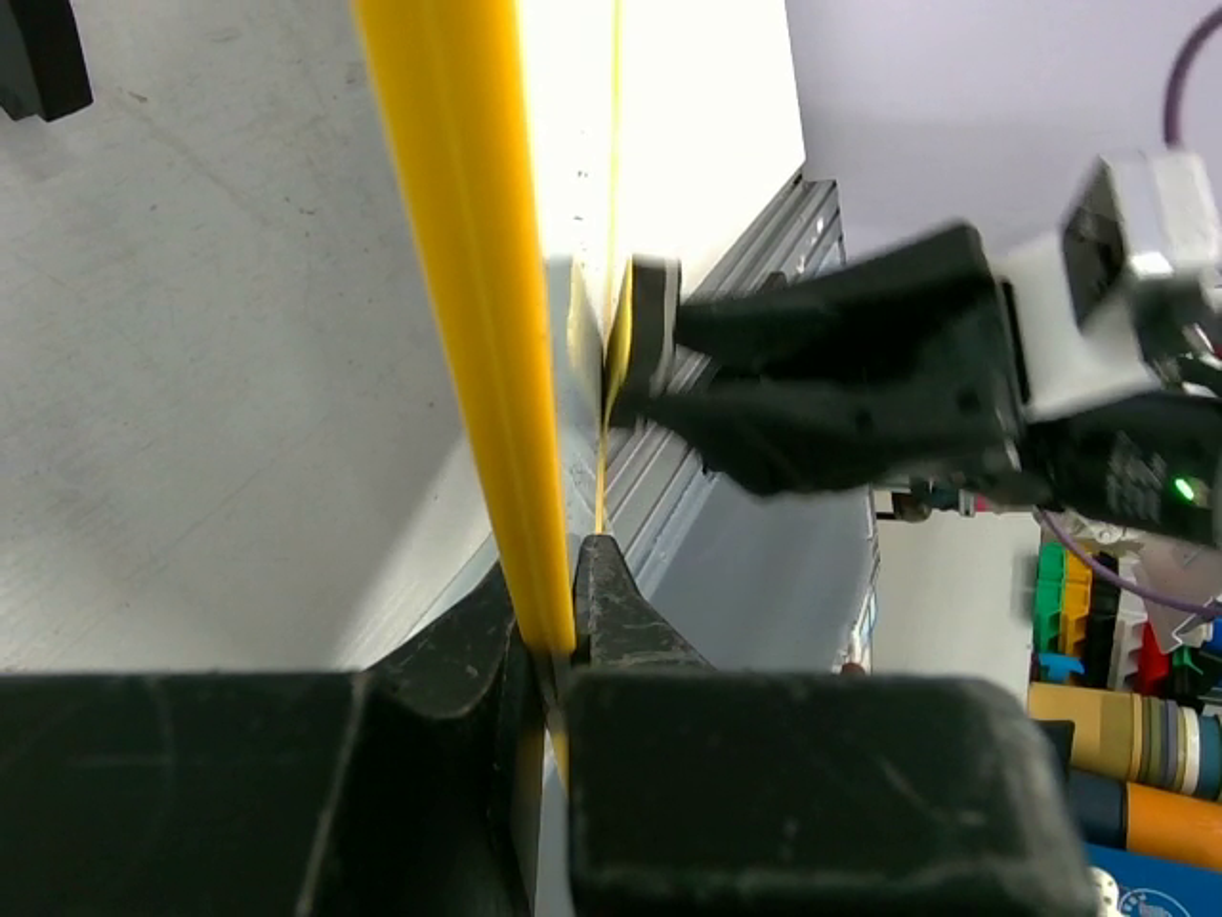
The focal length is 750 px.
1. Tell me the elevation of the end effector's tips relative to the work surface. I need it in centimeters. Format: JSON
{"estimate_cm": 14}
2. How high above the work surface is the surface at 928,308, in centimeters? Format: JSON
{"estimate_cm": 18}
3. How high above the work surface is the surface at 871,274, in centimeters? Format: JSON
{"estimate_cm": 16}
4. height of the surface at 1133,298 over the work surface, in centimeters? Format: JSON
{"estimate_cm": 23}
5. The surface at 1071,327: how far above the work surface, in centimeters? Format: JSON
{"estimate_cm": 22}
